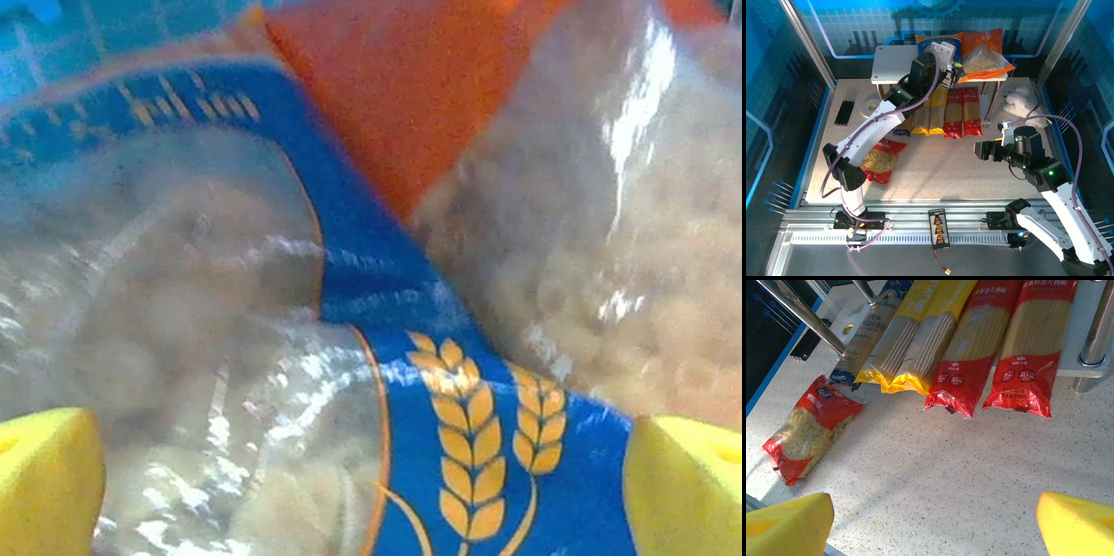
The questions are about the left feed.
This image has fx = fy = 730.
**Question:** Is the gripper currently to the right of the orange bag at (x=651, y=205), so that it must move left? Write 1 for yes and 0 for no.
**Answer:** 0

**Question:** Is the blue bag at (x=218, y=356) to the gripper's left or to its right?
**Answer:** Left.

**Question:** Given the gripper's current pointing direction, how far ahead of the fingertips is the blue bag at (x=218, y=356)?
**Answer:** Approximately 44 millimetres.

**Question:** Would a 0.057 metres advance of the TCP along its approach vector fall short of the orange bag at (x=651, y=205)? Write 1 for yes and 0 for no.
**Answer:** 1

